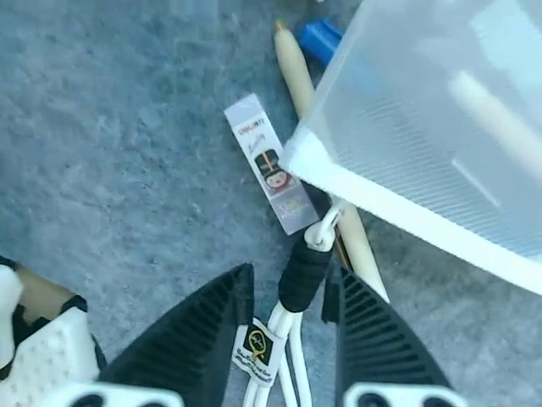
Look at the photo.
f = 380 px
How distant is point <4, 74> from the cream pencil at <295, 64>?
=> Estimated: 146 millimeters.
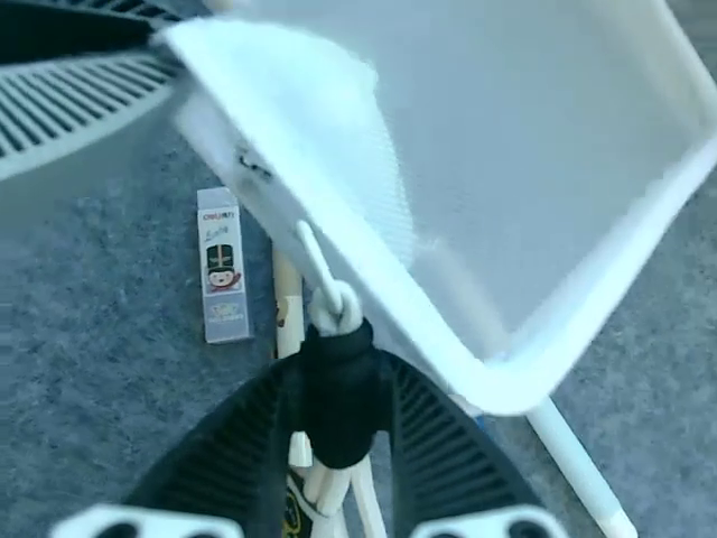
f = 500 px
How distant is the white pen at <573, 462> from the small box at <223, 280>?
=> Estimated: 152 millimeters.
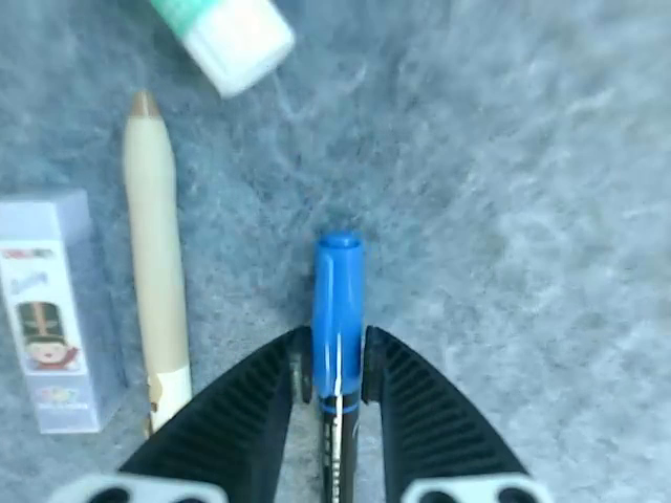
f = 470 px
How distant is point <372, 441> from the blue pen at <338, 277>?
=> Estimated: 58 millimeters.
